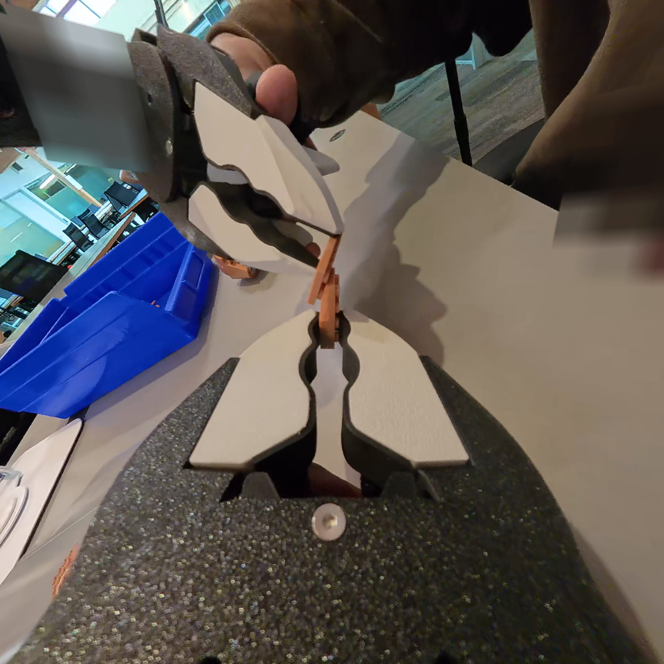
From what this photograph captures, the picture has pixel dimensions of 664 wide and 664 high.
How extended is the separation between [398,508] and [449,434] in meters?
0.025

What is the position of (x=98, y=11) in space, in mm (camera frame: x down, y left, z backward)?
(-5111, 3726, -4444)

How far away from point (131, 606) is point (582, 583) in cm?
7.0

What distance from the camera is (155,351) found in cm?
35.1

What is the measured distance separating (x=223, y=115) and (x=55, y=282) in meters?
3.527

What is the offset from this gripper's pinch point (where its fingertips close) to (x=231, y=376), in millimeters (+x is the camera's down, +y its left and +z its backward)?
(23, 31, 57)

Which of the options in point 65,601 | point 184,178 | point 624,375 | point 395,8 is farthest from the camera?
point 395,8

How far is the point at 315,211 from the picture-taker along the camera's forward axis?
119 mm

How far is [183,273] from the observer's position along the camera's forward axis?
0.364 metres

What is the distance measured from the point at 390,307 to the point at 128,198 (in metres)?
5.259

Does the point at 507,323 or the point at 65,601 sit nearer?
the point at 65,601

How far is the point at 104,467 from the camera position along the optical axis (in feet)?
0.914

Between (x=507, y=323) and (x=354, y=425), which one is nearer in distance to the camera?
(x=354, y=425)

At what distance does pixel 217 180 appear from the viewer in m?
0.164

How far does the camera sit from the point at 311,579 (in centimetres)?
4.3

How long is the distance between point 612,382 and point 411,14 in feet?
0.958

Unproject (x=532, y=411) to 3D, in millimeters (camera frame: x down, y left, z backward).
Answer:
(38, -96, -133)

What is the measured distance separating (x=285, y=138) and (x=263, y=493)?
0.425 feet

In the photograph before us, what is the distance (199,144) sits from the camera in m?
0.151

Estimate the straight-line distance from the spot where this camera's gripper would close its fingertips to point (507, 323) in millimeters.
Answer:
106

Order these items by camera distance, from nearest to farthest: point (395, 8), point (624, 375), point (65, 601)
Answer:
point (65, 601), point (624, 375), point (395, 8)

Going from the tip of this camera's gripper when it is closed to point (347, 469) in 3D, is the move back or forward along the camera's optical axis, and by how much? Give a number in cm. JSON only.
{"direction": "forward", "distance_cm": 1.9}

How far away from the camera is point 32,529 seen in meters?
0.289

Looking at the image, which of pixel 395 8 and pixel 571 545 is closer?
pixel 571 545

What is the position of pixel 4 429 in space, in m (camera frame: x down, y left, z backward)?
(0.460, 1.544, -1.313)

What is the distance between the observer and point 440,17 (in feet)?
0.757

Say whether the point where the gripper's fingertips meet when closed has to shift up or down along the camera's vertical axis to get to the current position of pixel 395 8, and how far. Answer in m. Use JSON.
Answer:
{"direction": "up", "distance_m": 0.233}
